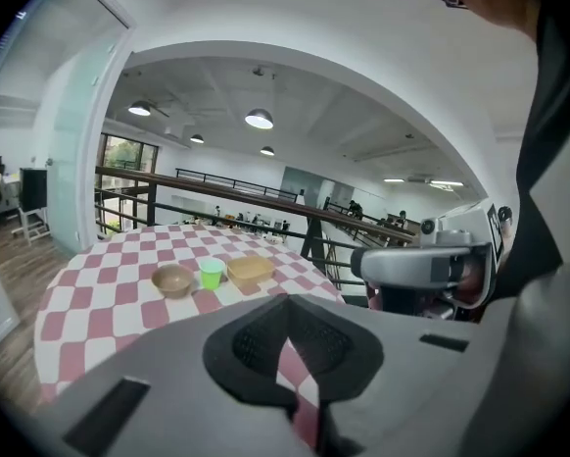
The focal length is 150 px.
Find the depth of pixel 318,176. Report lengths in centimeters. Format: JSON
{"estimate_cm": 646.5}
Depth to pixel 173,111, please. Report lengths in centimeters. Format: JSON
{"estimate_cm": 278.1}
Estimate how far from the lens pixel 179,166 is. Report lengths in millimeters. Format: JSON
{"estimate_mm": 5596}
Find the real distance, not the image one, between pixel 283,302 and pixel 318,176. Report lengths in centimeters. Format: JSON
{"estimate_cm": 700.4}
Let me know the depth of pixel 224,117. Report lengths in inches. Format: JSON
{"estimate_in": 172.7}
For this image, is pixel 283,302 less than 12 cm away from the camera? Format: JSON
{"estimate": true}
